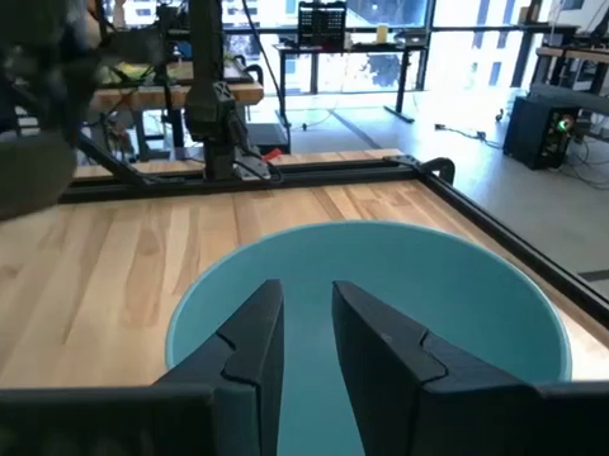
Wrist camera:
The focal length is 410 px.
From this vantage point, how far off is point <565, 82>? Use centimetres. approx. 353.4 centimetres
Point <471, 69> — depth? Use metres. approx. 4.669 metres
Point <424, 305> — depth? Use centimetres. approx. 22.2 centimetres
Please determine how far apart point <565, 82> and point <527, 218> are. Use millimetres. approx. 1729 millimetres
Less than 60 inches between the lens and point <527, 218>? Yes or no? no
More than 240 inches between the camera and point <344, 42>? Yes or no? no
